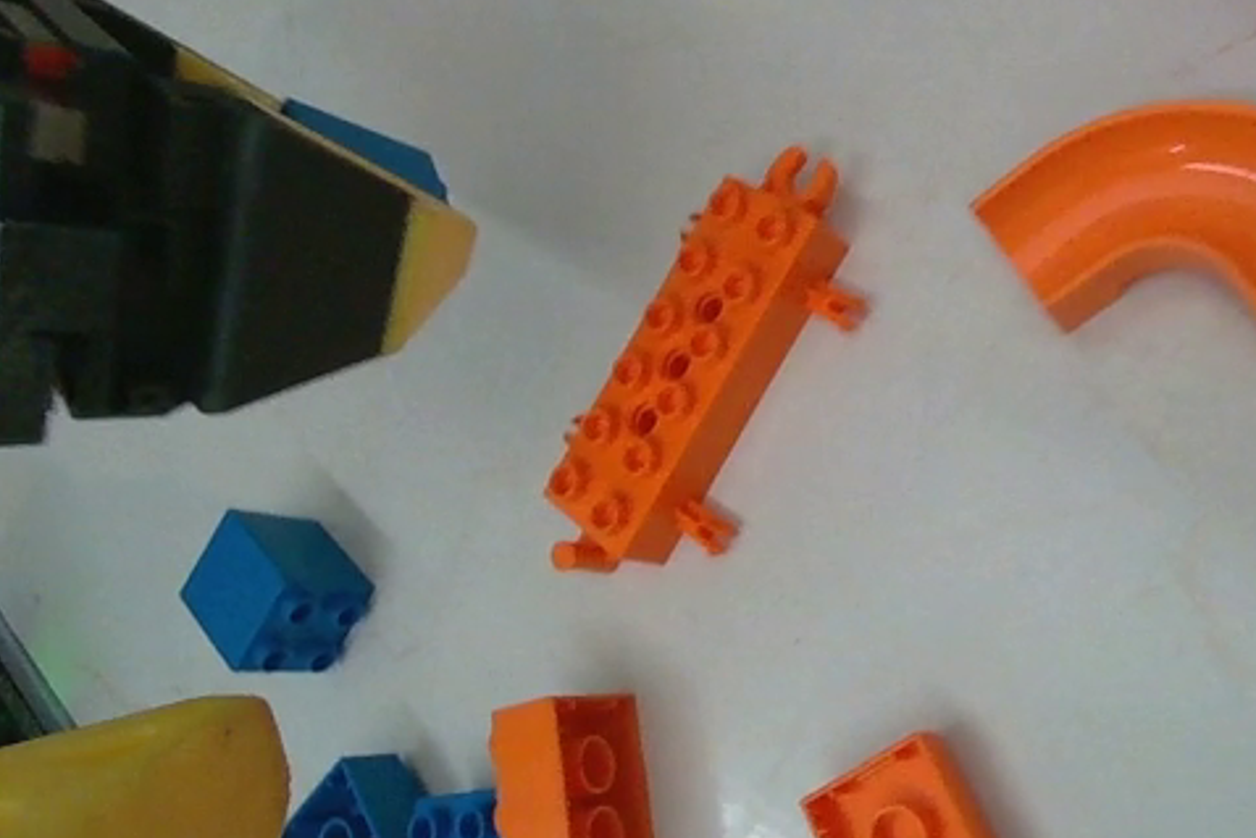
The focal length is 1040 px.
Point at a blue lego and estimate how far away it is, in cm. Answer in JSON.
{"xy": [274, 592], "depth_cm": 29.0}
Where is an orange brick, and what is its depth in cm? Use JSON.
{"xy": [571, 815], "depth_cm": 22.8}
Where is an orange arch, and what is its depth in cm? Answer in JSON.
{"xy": [1244, 193], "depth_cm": 20.6}
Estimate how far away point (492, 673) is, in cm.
28.4
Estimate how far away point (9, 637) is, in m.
0.409
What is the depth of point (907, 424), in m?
0.243
